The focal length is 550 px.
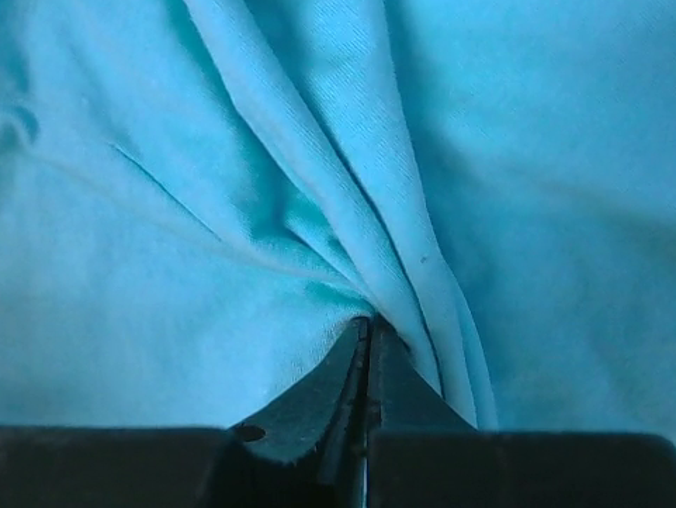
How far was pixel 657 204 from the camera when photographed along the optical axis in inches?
4.54

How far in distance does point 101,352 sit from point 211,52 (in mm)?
102

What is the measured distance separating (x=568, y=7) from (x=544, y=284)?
6.2cm

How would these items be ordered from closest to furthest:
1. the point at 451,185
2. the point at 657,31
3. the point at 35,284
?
the point at 657,31
the point at 451,185
the point at 35,284

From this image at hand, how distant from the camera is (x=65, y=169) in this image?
0.168 meters

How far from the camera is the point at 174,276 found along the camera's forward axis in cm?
16.6

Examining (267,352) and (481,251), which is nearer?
(481,251)

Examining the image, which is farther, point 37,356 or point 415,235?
point 37,356

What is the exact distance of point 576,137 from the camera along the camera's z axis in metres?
0.117

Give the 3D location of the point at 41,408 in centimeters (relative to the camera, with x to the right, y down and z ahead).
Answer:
(-10.1, 5.3, 19.8)

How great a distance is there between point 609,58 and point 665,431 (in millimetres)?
92

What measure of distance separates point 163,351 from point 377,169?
92 millimetres

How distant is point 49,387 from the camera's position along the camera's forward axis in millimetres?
194

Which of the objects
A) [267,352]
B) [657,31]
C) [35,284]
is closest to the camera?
[657,31]

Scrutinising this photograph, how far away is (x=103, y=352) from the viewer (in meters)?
0.182

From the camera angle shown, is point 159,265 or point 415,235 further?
point 159,265

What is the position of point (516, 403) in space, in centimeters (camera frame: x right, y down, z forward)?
(4.7, 3.9, 14.1)

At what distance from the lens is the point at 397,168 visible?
0.411 feet

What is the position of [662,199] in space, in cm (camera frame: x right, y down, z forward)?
(7.1, -1.2, 11.5)

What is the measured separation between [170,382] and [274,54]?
0.340ft

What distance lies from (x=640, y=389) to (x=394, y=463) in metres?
0.123

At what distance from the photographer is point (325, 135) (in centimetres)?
13.1

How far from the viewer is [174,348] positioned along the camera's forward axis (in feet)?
0.566
